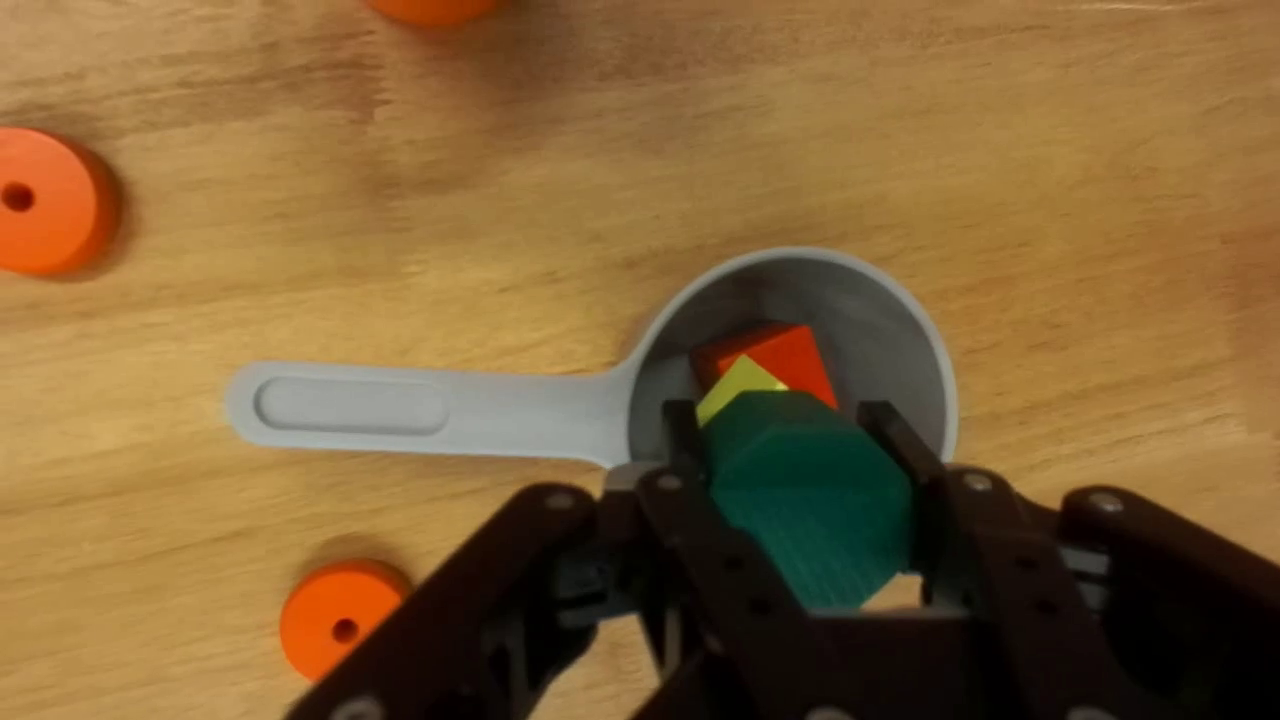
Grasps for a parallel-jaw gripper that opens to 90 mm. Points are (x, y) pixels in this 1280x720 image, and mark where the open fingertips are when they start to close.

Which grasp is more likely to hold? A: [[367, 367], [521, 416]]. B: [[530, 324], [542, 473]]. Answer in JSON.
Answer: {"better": "B", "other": "too_narrow"}

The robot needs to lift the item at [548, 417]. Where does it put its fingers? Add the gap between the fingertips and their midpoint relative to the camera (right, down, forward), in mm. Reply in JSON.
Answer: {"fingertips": [[444, 313], [447, 469]], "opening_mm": 41, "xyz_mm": [-51, 7, 191]}

